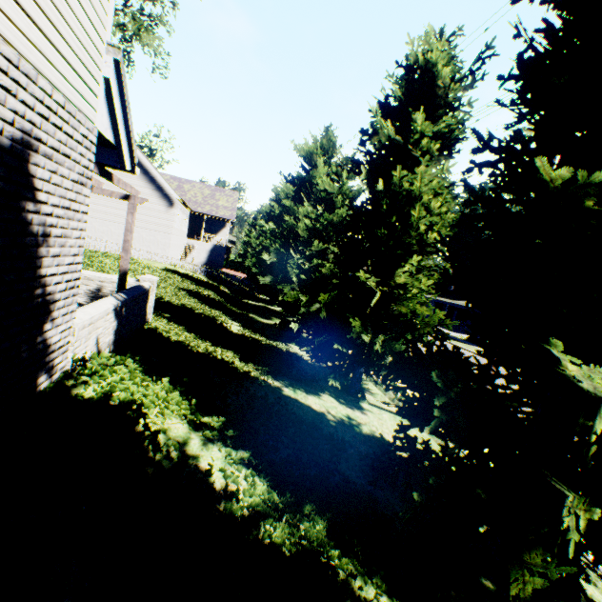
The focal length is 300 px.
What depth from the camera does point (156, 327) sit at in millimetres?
9989

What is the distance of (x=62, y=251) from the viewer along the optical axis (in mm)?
3802

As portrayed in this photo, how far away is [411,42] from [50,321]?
9575 millimetres

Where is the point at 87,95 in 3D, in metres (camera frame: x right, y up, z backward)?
(-2.63, 2.52, -3.75)

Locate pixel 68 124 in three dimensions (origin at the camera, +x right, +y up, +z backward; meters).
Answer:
(-2.64, 2.00, -3.46)

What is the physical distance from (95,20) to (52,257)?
2888 mm

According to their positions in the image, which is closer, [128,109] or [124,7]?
[128,109]

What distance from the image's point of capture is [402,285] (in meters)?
8.12

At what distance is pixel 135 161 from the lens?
5314mm

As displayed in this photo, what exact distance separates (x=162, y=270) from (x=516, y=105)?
921 inches

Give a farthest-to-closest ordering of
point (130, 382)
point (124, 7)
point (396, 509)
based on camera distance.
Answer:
point (124, 7), point (396, 509), point (130, 382)

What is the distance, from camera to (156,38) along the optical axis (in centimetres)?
1707

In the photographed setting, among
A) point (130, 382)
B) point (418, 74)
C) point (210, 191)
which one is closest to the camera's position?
point (130, 382)

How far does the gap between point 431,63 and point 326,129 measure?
1201 cm

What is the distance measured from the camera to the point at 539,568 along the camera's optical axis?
2.51 meters

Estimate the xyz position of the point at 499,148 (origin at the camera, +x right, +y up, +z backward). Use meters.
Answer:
(2.71, 2.08, -4.17)

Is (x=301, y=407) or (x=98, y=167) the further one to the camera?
(x=301, y=407)

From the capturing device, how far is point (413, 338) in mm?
4081

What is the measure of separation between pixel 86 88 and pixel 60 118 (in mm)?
733

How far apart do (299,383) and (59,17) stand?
27.8 ft

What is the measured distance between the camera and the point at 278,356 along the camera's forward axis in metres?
11.6

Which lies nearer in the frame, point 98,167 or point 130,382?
point 130,382

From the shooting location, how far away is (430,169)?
26.0 feet
